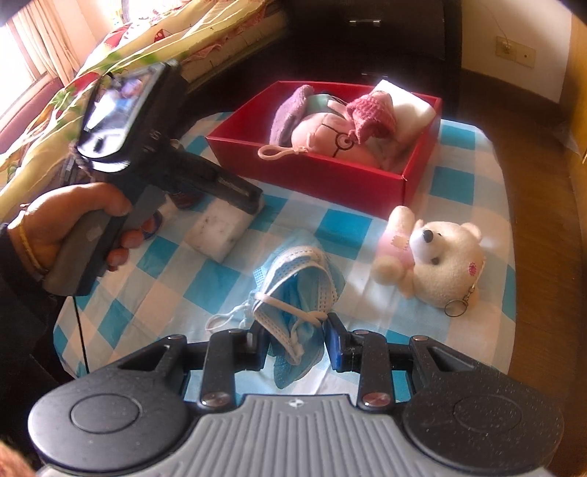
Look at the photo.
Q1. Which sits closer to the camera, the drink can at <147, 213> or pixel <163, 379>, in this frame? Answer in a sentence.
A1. I can't tell, because I don't see any drink can.

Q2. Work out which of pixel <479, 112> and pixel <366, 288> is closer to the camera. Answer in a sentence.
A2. Pixel <366, 288> is closest.

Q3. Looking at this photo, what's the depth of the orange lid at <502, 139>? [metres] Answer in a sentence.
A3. I can't find the orange lid in this picture.

